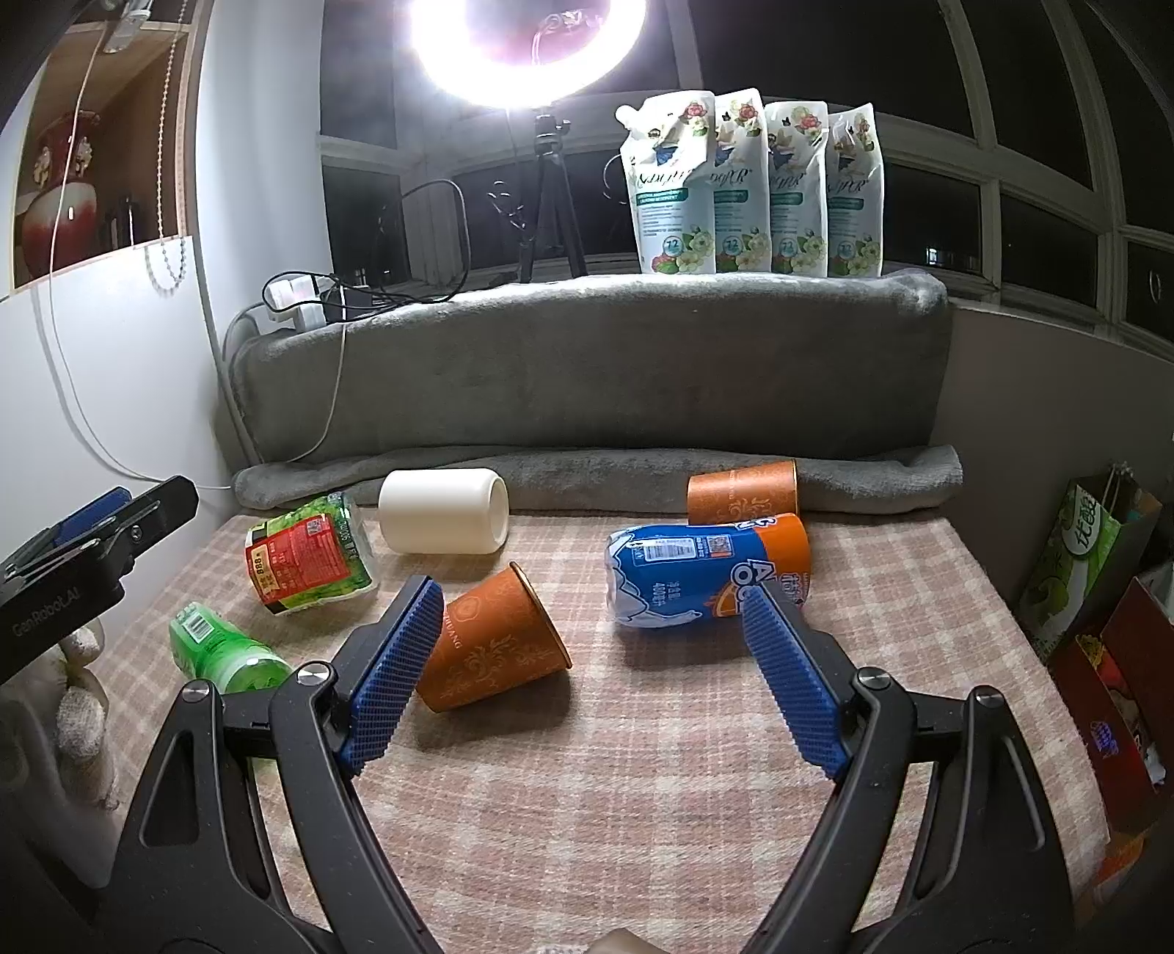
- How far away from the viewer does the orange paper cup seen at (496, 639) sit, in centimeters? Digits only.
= 22.2
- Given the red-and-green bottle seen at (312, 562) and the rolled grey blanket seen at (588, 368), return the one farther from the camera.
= rolled grey blanket
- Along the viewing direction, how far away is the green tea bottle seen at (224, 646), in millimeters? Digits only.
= 192
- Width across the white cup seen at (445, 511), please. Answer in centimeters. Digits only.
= 7.1
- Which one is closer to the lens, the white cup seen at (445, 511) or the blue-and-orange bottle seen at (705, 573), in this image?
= blue-and-orange bottle
